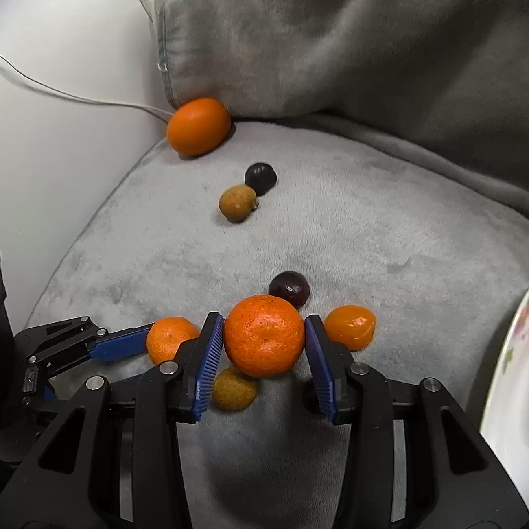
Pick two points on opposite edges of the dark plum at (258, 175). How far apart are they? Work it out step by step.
Physical size ~ 2.6 cm
Endpoints: (249, 166), (271, 188)
Apparent size = sqrt((271 - 249)**2 + (188 - 166)**2) = 31 px
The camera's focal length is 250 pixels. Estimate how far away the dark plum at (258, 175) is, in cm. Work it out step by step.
Distance from the camera = focal length * physical size / apparent size = 250 * 2.6 / 31 = 21.0 cm
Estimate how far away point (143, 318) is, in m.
0.179
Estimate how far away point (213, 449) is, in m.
0.116
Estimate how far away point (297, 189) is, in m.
0.193
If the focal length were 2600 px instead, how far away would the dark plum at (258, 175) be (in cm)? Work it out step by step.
Distance from the camera = focal length * physical size / apparent size = 2600 * 2.6 / 31 = 218.1 cm
